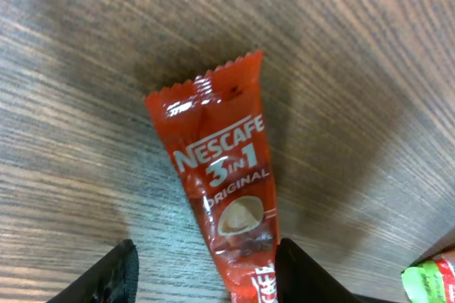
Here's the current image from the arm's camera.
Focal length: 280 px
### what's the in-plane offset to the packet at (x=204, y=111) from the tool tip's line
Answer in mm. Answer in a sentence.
Go 0 mm left and 49 mm up.

